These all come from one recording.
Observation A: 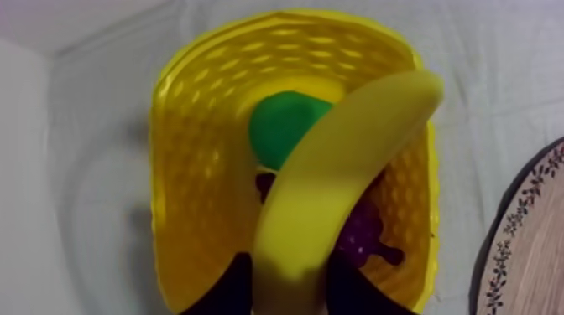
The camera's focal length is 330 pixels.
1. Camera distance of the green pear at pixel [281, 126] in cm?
25 cm
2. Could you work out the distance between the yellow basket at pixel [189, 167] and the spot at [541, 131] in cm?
35 cm
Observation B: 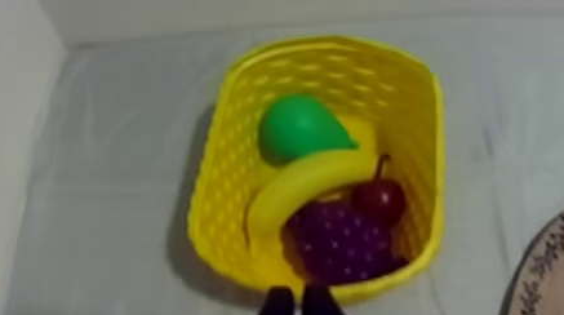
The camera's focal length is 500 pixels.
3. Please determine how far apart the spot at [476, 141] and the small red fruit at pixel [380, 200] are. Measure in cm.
15 cm
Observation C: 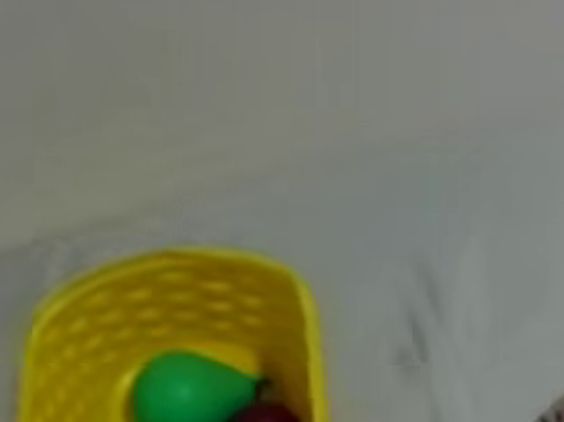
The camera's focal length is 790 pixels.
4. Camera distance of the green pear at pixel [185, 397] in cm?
50 cm
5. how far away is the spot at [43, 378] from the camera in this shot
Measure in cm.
48 cm
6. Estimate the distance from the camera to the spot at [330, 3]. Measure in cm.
55 cm
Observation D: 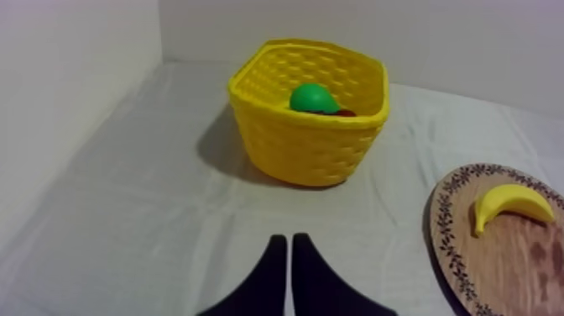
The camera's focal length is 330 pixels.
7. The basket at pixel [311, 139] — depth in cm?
33 cm
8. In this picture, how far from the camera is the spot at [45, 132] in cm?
35 cm
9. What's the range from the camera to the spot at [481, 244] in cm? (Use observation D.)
32 cm
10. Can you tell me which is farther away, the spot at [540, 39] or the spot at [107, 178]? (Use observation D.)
the spot at [540, 39]
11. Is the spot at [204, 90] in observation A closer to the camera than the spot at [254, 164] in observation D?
yes
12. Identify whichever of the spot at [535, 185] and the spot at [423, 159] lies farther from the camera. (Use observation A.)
the spot at [535, 185]
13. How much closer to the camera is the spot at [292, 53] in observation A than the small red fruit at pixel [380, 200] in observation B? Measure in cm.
18 cm
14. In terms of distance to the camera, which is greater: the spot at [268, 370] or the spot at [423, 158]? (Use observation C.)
the spot at [423, 158]
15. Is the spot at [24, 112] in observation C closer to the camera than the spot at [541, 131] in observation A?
no
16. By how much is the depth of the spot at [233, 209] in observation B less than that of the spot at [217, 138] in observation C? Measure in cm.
20 cm
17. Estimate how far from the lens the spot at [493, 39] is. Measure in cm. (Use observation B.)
56 cm
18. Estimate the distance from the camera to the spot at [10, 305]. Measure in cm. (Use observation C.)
63 cm
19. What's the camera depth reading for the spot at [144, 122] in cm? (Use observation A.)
33 cm
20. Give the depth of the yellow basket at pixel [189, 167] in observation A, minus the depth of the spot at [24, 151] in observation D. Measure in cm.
-6 cm
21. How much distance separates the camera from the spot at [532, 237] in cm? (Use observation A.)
26 cm
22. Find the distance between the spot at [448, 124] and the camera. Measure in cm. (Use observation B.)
51 cm
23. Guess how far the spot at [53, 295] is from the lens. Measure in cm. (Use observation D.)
25 cm
